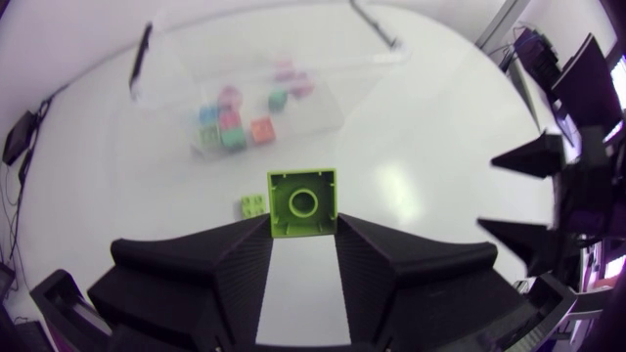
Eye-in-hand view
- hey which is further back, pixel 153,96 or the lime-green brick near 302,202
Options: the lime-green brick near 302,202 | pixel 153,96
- pixel 153,96
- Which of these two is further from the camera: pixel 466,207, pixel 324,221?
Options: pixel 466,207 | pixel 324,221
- pixel 466,207
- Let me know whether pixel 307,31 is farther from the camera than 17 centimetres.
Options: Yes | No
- Yes
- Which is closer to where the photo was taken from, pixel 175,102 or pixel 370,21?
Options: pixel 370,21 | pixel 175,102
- pixel 175,102
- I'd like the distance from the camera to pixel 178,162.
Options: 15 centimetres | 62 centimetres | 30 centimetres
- 30 centimetres
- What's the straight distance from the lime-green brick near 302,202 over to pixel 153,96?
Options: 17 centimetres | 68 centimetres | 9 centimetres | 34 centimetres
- 17 centimetres
